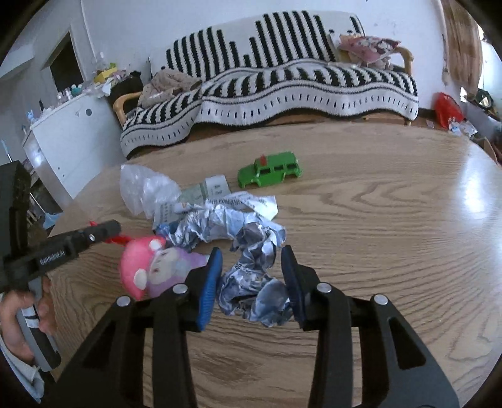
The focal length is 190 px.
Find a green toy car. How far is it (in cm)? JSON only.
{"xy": [270, 169], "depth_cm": 22.5}
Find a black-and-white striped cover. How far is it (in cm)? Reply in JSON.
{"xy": [282, 82], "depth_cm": 69.2}
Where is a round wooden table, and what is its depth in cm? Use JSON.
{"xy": [376, 226], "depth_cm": 16.0}
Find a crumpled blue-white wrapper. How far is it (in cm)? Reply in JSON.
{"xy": [254, 289], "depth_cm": 10.1}
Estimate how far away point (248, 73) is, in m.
1.014
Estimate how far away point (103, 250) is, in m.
0.222
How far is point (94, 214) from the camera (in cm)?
30.6
